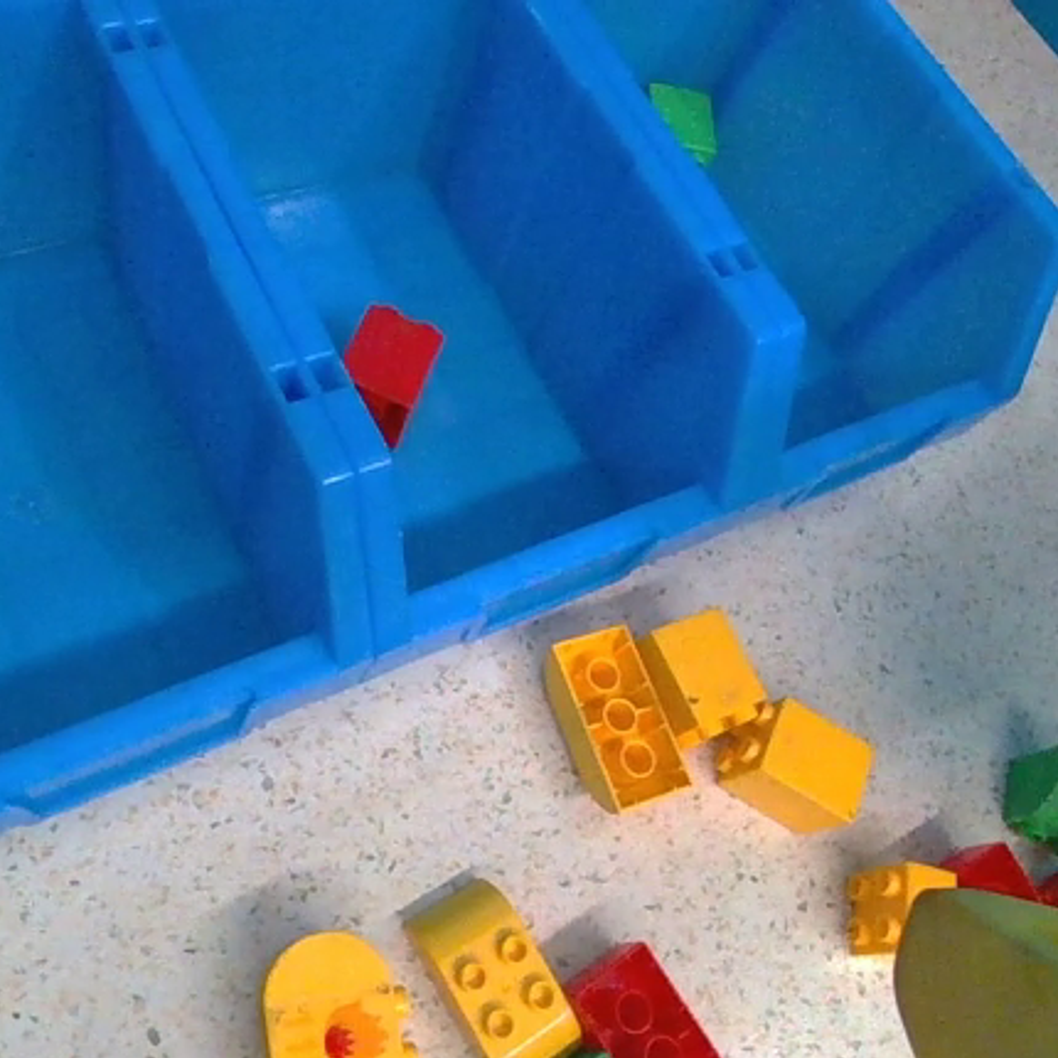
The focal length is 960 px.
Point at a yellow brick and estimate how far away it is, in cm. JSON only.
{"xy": [493, 978], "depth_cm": 30.3}
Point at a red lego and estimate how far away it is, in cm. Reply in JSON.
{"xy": [636, 1019], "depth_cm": 30.8}
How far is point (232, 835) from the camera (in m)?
0.322
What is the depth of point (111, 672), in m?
0.332
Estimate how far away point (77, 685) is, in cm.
32.8
